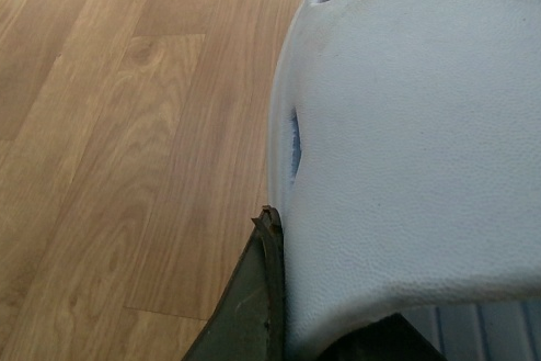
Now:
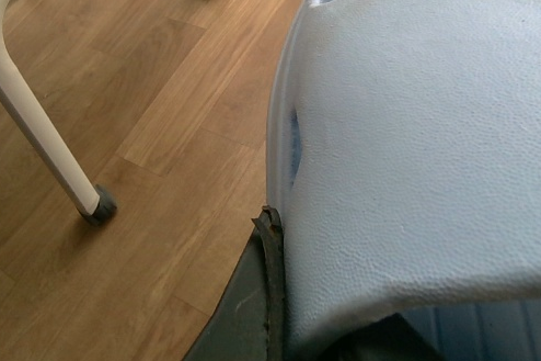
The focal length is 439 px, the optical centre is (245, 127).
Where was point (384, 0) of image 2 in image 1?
moved
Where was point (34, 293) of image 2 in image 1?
out of view
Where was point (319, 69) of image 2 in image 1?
moved
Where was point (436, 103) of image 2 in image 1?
moved
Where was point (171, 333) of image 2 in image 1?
out of view
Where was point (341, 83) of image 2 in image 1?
moved
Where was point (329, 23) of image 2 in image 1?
moved
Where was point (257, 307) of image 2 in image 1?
on the gripper
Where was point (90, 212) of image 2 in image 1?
out of view
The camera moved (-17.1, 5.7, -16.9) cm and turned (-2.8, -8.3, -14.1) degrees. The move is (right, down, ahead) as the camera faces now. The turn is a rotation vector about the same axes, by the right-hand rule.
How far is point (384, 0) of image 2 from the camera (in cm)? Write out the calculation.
Same point in image 1: it moved, so can't triangulate
Depth: about 9.2 cm
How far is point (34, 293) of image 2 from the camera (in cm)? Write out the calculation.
Same point in image 1: out of view, so can't triangulate
Depth: about 60.4 cm
